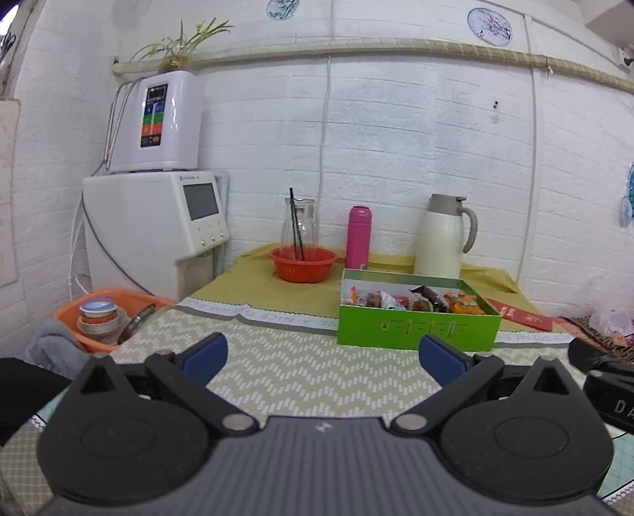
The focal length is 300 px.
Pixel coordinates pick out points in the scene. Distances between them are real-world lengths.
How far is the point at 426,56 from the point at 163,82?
2.504ft

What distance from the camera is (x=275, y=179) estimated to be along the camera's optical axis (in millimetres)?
855

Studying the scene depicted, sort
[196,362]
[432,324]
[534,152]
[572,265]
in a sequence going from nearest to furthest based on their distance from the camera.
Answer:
[196,362]
[432,324]
[534,152]
[572,265]

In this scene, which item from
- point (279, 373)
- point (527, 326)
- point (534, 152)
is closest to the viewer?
point (279, 373)

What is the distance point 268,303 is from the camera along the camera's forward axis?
60.2cm

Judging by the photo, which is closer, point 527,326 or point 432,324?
point 432,324

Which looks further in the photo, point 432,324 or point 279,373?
point 432,324

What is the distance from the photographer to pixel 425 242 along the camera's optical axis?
2.483 feet

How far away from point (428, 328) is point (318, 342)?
0.588ft

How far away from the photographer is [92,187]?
668mm

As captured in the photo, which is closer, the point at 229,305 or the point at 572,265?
the point at 229,305

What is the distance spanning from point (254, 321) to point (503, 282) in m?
0.736

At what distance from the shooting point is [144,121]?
0.630 metres

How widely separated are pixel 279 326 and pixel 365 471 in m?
0.484

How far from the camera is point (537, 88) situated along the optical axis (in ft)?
2.150

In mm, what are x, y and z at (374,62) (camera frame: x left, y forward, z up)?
(-143, 728, 601)

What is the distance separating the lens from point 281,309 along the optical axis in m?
0.584

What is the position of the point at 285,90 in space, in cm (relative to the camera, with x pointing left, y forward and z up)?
(12.4, 78.2, 52.3)

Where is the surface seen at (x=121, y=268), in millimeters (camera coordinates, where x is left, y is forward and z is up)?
(609, 723, -16)

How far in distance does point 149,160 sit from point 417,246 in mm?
777

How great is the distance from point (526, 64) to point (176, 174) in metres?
1.115

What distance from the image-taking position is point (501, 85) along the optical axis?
0.686m

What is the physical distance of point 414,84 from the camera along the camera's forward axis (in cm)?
73.2
